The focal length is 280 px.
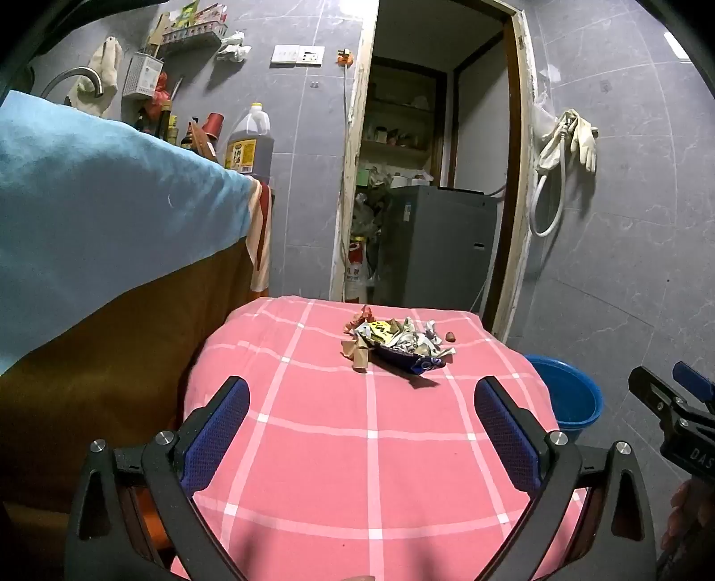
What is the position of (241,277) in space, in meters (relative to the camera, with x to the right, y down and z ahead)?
(-0.241, -0.049, 0.523)

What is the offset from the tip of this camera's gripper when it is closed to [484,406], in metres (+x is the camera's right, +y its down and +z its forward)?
(0.052, 0.009, -0.032)

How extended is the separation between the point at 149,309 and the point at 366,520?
0.838ft

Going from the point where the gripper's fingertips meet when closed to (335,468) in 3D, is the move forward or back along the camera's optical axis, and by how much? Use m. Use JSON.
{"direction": "forward", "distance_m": 0.070}

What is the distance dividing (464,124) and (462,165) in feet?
1.147

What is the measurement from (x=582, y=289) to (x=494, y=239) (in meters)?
0.671

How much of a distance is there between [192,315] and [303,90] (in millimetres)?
794

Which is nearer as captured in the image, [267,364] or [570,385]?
[267,364]

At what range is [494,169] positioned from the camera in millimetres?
1324

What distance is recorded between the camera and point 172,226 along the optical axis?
21.4cm

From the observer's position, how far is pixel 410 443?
0.232 metres

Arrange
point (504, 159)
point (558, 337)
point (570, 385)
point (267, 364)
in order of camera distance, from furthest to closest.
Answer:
point (504, 159)
point (558, 337)
point (570, 385)
point (267, 364)

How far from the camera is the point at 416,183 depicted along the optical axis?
1.997 meters

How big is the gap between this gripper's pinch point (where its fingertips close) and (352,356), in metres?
0.234

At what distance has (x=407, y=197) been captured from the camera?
1.304 m

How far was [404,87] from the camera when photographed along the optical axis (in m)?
1.756

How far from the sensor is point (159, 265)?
20.5 cm

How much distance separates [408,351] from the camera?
37.0 centimetres

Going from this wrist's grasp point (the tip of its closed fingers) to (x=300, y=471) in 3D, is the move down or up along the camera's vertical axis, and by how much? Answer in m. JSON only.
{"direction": "down", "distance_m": 0.106}

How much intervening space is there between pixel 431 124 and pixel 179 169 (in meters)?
2.275

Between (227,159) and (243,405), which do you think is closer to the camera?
(243,405)

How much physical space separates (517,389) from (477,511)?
20.0 cm

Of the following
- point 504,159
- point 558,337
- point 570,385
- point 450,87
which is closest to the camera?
point 570,385

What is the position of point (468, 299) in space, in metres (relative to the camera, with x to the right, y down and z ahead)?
(0.597, -0.009, 1.416)

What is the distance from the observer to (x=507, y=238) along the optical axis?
40.14 inches

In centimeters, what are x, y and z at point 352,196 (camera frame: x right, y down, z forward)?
(-2.3, -33.5, 83.7)
